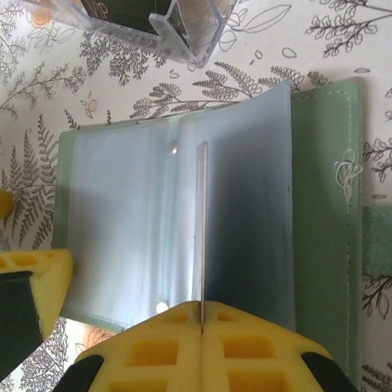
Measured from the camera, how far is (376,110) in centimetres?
10.6

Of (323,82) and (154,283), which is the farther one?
(154,283)

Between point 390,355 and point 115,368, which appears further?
point 390,355

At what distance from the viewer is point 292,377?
0.06 metres

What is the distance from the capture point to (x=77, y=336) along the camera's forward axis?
17.4cm

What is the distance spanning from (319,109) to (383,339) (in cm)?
7.9

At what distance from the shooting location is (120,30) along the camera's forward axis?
0.17 meters

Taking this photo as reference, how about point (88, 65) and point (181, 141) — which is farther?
point (88, 65)

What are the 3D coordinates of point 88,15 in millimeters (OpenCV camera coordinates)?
(-64, -107, 187)

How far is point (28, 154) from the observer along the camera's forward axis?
22.7 centimetres

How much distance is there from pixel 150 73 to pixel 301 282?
126 mm

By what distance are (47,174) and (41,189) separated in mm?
11

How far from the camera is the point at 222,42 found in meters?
0.14

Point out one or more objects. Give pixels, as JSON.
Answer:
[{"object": "credit card", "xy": [203, 228]}]

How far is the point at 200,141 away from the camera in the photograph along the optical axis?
0.437 ft

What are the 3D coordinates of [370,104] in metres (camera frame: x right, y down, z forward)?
(0.059, -0.031, 0.107)

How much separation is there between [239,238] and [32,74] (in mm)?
214

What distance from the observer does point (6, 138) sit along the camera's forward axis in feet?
0.81
